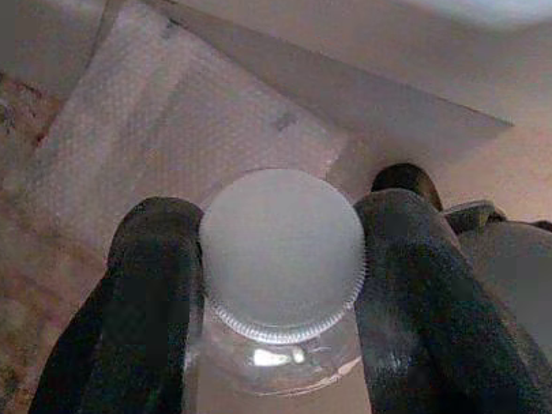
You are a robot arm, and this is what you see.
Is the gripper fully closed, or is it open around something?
Open around something

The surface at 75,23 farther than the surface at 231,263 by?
53.4 centimetres

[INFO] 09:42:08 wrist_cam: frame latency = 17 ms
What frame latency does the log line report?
17 ms

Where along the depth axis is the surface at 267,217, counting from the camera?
8.9 centimetres

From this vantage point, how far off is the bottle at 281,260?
8.7 centimetres

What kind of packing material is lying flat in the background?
Bubble wrap

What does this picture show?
Two dark gripper fingers are on either side of a clear container with a round white lid, with a sheet of bubble wrap behind it.

